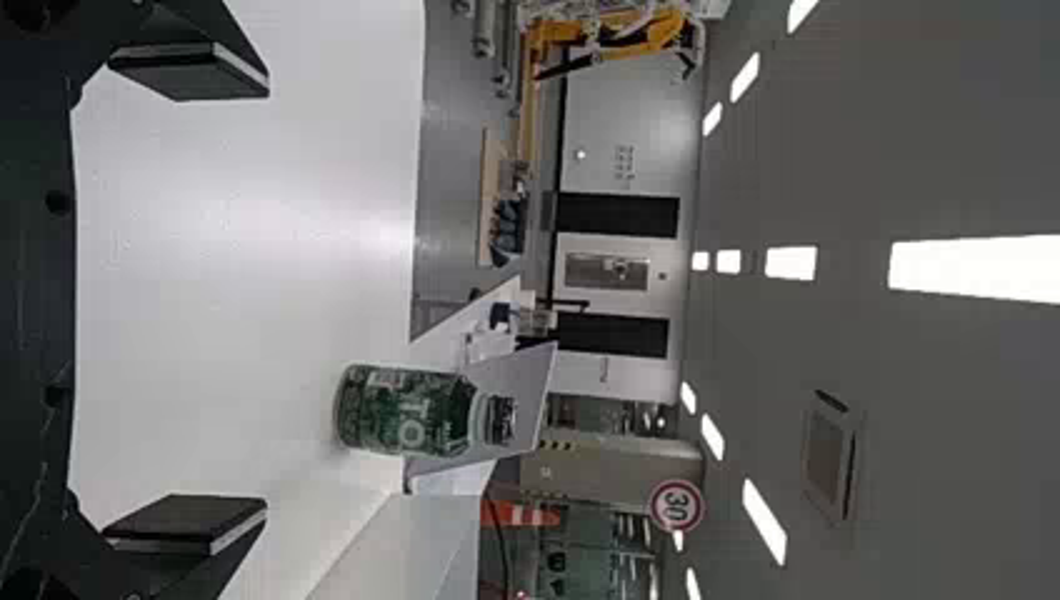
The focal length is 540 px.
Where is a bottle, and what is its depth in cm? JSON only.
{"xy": [411, 413], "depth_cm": 38.8}
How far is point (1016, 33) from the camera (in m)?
2.448
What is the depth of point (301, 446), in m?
0.365
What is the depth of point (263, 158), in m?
0.300
